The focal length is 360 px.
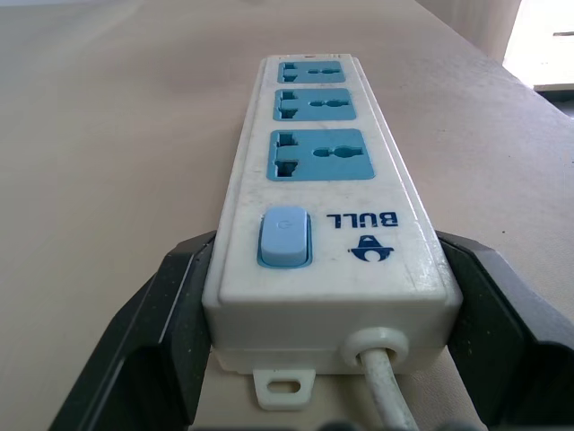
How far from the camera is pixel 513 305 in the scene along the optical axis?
63mm

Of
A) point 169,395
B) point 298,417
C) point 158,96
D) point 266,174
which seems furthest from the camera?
point 158,96

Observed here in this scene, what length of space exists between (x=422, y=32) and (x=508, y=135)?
0.20m

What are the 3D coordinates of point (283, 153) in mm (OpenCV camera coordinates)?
(-1, -22, 120)

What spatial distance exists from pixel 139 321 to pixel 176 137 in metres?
0.16

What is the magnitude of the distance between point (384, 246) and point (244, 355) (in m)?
0.04

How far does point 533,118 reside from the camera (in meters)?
0.20

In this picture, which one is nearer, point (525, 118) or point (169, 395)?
point (169, 395)

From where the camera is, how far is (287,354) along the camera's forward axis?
0.09m

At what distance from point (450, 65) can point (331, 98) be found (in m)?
0.16

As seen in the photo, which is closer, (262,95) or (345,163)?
(345,163)

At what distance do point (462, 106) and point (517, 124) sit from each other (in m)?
0.03

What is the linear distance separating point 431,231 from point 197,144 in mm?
144

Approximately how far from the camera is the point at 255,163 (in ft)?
0.38

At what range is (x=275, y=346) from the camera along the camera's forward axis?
0.09 meters

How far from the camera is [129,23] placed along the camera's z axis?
43.6 cm

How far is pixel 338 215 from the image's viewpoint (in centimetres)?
9.4

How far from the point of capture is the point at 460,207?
0.14 metres

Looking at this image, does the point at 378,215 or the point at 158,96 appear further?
the point at 158,96

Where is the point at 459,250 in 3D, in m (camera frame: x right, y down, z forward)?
(0.040, 0.008, 0.081)

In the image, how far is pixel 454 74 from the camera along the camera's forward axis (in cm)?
24.9

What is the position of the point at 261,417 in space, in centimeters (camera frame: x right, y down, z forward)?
(-0.7, 5.1, 8.9)

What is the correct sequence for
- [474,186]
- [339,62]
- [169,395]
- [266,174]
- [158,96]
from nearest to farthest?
1. [169,395]
2. [266,174]
3. [474,186]
4. [339,62]
5. [158,96]
